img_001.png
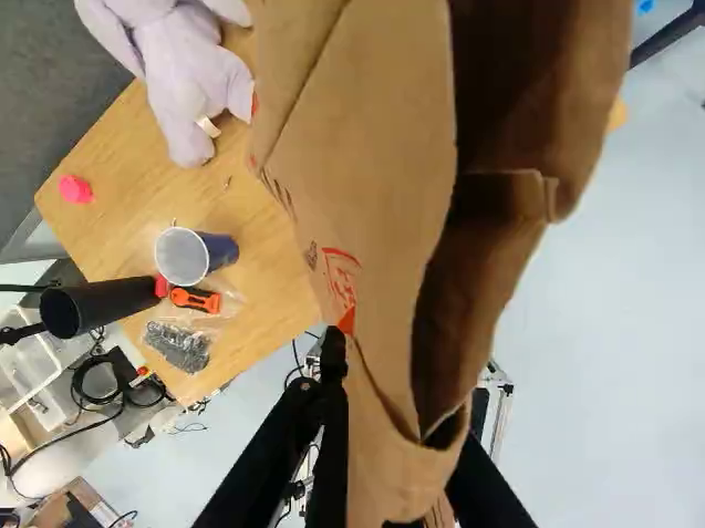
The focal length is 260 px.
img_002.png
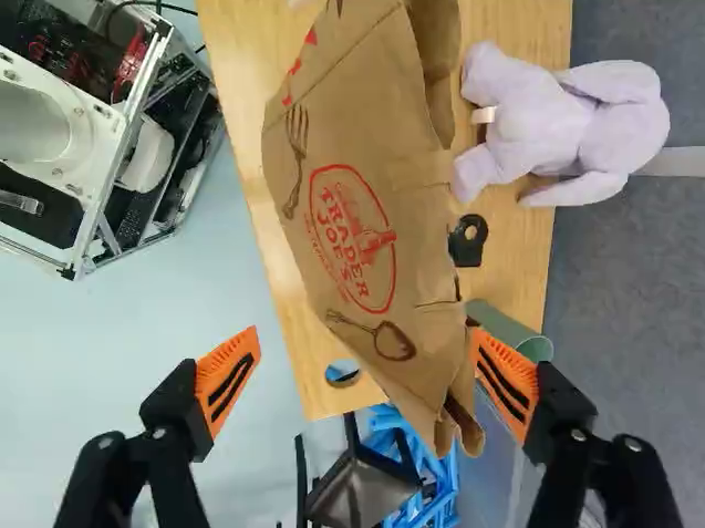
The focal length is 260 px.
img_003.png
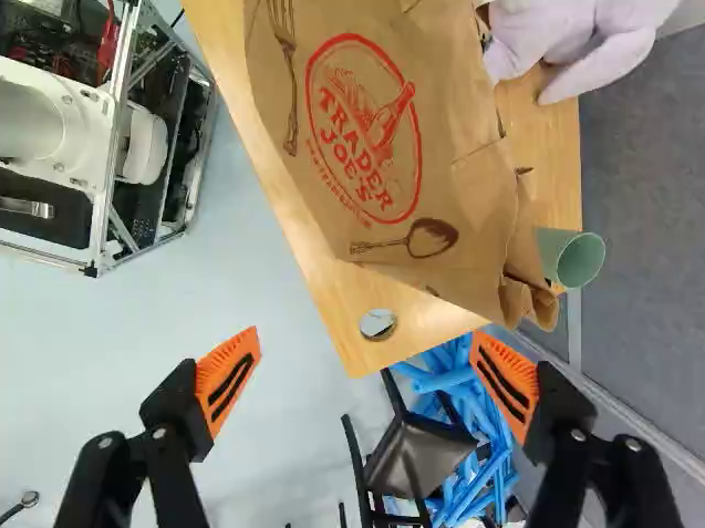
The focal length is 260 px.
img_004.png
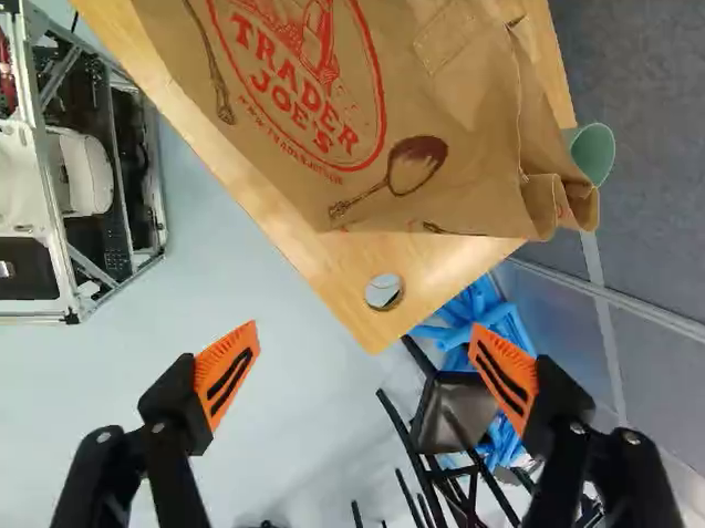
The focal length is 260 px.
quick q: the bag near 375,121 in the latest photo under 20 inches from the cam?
Yep

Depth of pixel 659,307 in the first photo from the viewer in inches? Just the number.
40.0

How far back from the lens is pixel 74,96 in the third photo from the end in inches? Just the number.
18.6

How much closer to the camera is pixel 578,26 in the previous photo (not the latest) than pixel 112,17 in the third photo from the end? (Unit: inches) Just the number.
6.1

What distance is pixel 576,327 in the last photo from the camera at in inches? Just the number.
40.0

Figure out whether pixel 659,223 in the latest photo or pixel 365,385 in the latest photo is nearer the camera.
pixel 659,223 in the latest photo

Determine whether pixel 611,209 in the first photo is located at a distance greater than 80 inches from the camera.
Nope

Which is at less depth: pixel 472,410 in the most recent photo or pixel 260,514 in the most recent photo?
pixel 472,410 in the most recent photo

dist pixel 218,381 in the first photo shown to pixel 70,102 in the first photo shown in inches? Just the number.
25.7

